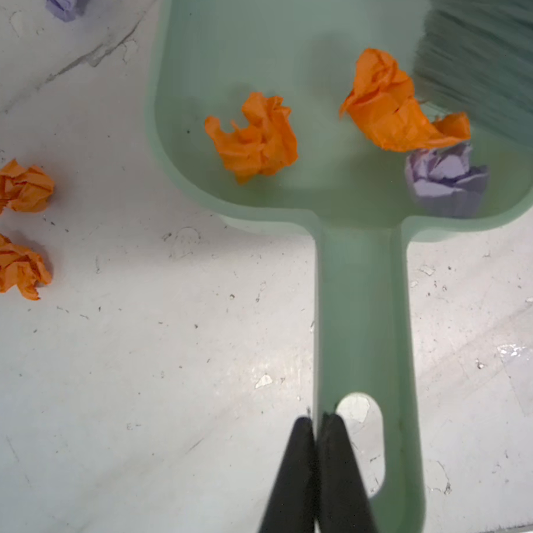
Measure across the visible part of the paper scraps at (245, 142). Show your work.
Physical span ≈ 2.9 cm
Edges: (219, 156), (288, 120)
Span in the image = √((288 − 219)² + (156 − 120)²) = 78 px
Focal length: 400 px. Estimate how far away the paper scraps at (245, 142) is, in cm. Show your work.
Distance = focal length × physical span / span in the image = 400 × 2.9 / 78 = 14.9 cm
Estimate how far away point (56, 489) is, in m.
0.21
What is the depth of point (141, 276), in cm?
20.5
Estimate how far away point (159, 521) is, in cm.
21.4
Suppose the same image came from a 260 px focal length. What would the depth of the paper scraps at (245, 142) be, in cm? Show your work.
Distance = focal length × physical span / span in the image = 260 × 2.9 / 78 = 9.7 cm
